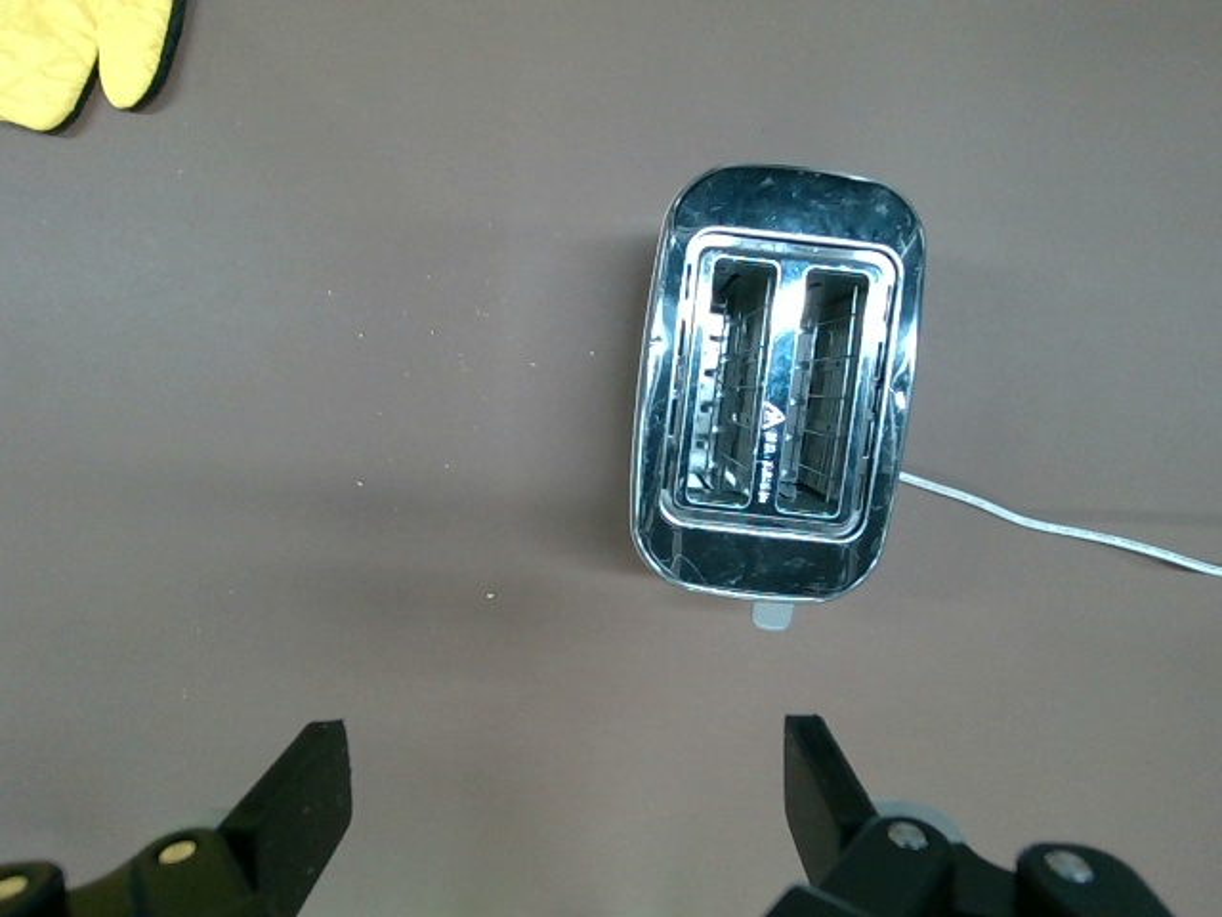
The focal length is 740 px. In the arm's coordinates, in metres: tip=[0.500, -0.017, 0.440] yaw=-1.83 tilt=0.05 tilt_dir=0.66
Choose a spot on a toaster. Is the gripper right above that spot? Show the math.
Toaster: at (779, 430)
Going straight down, the gripper lands at: (620, 489)
Offset right in the image ≈ 0.096 m
Offset up in the image ≈ 0.054 m
Image right, in the arm's axes = (cos(yaw), sin(yaw)) = (cos(-1.83), sin(-1.83)) = (-0.256, -0.967)
Image up, in the arm's axes = (-sin(yaw), cos(yaw)) = (0.967, -0.256)
Move = offset right × image right + offset up × image up = 0.096 × (-0.256, -0.967) + 0.054 × (0.967, -0.256) = (0.028, -0.107) m
Goal = tip + move = (0.500, -0.017) + (0.028, -0.107) = (0.528, -0.124) m
Length of the move = √(0.028² + (-0.107)²) = 0.111 m
Lined up (within 0.02 m)? 0.111 ≥ 0.02, so no
